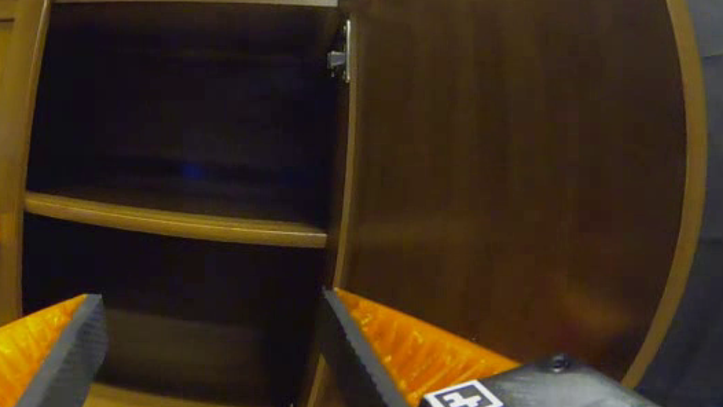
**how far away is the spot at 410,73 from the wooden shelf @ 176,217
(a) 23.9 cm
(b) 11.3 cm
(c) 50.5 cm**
(a) 23.9 cm

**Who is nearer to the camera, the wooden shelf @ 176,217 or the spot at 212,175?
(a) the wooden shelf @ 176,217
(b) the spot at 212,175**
(a) the wooden shelf @ 176,217

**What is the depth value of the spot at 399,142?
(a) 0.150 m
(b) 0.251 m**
(b) 0.251 m

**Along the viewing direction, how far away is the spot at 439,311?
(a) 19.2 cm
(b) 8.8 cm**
(a) 19.2 cm

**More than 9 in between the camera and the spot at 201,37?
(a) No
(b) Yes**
(b) Yes

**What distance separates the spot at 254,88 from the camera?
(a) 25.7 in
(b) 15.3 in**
(a) 25.7 in

